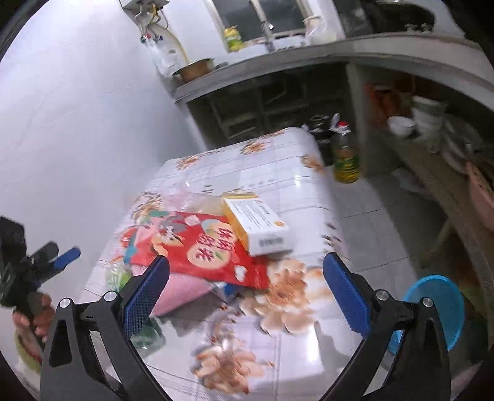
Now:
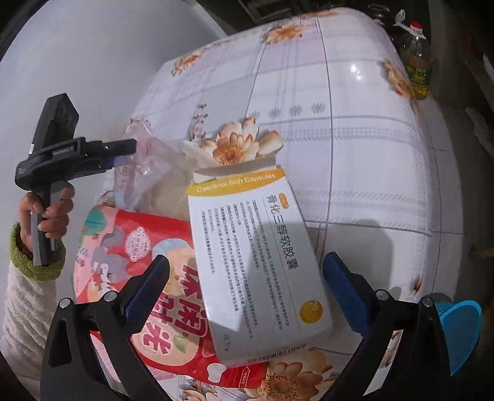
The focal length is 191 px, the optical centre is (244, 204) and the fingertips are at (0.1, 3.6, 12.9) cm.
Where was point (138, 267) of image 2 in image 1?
[193, 228]
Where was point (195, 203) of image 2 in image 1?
[228, 200]
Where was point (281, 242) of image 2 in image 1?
[263, 210]
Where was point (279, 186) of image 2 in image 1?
[258, 199]
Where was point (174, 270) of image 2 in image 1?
[214, 229]
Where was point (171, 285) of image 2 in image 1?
[213, 234]
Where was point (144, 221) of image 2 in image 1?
[194, 214]
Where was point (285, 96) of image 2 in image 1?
[256, 178]
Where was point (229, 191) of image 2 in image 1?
[241, 198]
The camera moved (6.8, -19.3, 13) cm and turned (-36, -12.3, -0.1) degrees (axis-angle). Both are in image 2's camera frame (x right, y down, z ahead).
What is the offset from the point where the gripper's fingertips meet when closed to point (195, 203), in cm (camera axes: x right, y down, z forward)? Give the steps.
Same point in image 1: (228, 200)
Lens distortion: small
Corrected for the turn = (228, 200) rotated by (36, 12.3, 0.1) degrees = (272, 58)
Shift in y = 58 - 203 = -145 px
Pixels from centre = 58 - 204 = -146 px
Depth = (focal length * move down - pixels from centre * move ahead) / shift = (191 * (-19.3) - (-146) * 13) / (-145) = (-3686.3 - (-1898)) / (-145) = -1788.3 / (-145) = 12.3 cm
Right of the camera = (x - centre x) * depth / focal length = (195 - 244) * 12.3 / 191 = -3.2 cm
Down from the camera = (y - centre y) * depth / focal length = (203 - 204) * 12.3 / 191 = -0.1 cm
Offset = (right, down, depth) - fingertips = (-3.2, -0.1, 12.3) - (0.1, 3.6, 12.9) = (-3.3, -3.7, -0.6) cm
Would the fingertips close on that exact spot? no
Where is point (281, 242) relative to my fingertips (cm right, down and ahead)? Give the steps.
Same point in image 1: (263, 210)
Lens distortion: small
Corrected for the turn = (263, 210) rotated by (36, 12.3, 0.1) degrees = (317, 70)
Shift in y = 70 - 242 = -172 px
Pixels from centre = 70 - 204 = -134 px
Depth = (focal length * move down - pixels from centre * move ahead) / shift = (191 * (-19.3) - (-134) * 13) / (-172) = (-3686.3 - (-1742)) / (-172) = -1944.3 / (-172) = 11.3 cm
Right of the camera: about 2.3 cm
Down from the camera: about 2.4 cm
Offset = (right, down, depth) - fingertips = (2.3, 2.4, 11.3) - (0.1, 3.6, 12.9) = (2.2, -1.2, -1.6) cm
Would the fingertips close on that exact spot? maybe
